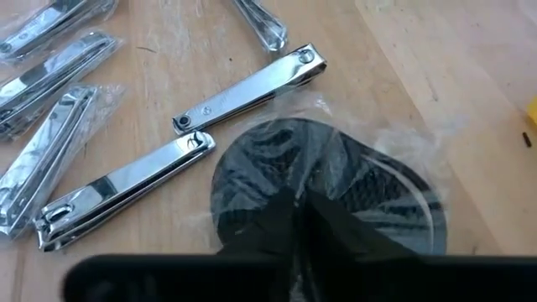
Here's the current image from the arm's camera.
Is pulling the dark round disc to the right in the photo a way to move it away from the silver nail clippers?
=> yes
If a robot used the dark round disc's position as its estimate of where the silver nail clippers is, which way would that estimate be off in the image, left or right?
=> right
